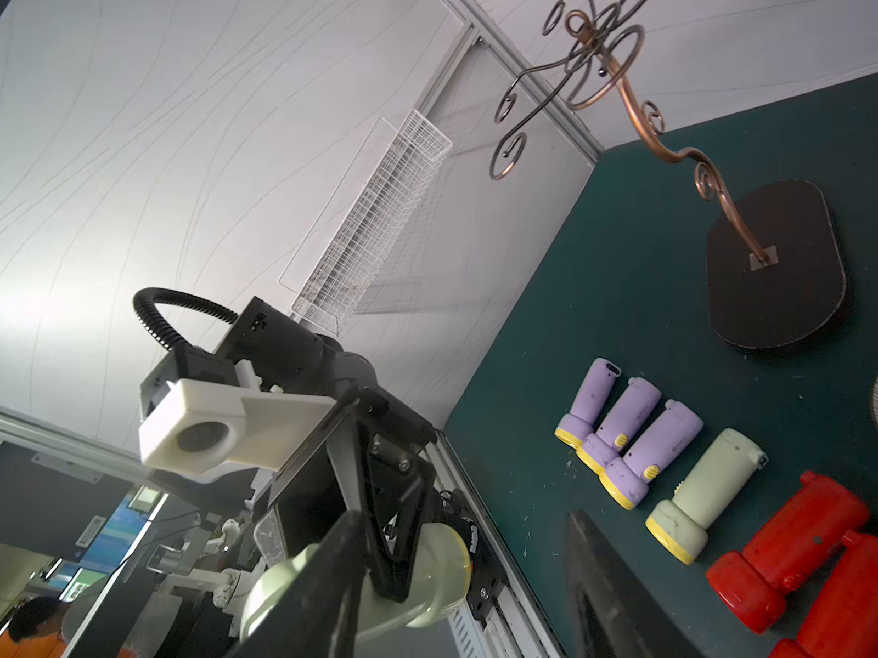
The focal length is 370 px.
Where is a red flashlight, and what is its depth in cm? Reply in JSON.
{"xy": [753, 577], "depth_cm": 28.3}
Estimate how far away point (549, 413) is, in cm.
58.9
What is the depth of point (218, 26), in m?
0.58
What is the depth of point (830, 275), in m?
0.36
